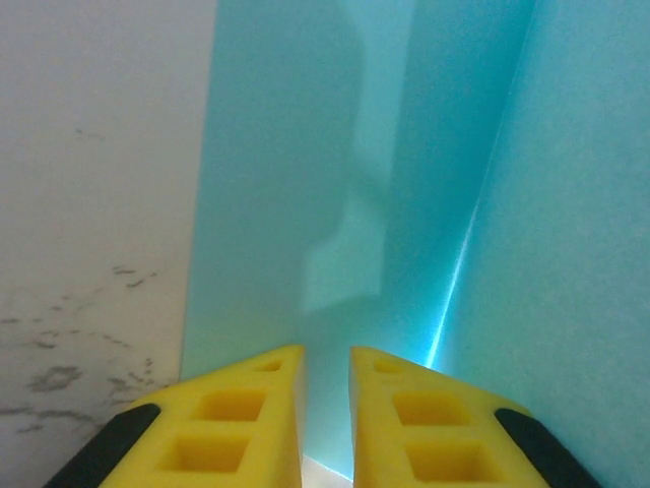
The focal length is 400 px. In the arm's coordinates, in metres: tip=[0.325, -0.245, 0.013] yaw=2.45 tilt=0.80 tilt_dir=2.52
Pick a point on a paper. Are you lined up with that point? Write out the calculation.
Paper: at (295, 204)
Spot straight below the gripper: (320, 361)
Gap right in the image ≈ -0.007 m
Gap up in the image ≈ 0.043 m
Image right, in the arm's axes = (cos(yaw), sin(yaw)) = (cos(2.45), sin(2.45)) = (-0.770, 0.638)
Image up, in the arm's axes = (-sin(yaw), cos(yaw)) = (-0.638, -0.770)
Move = gap right * image right + gap up * image up = -0.007 * (-0.770, 0.638) + 0.043 * (-0.638, -0.770) = (-0.022, -0.038) m
New position = tip + move = (0.325, -0.245) + (-0.022, -0.038) = (0.303, -0.283) m
Length of the move = sqrt((-0.022)^2 + (-0.038)^2) = 0.044 m
Lined up (within 0.02 m)? 0.044 >= 0.02, so no
